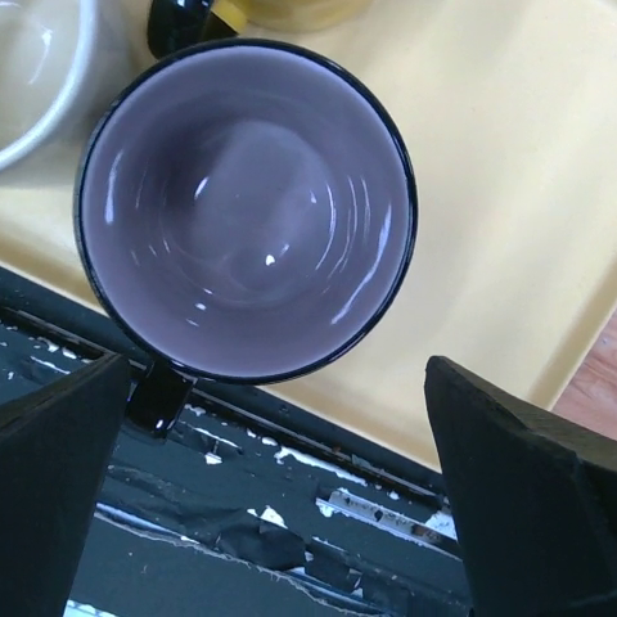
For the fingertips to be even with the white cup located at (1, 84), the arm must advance 10.6 cm.
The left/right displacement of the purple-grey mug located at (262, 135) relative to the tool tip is 0.4 cm to the left.
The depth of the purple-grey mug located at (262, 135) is 15.3 cm.
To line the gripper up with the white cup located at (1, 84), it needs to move 10.7 cm to the left.
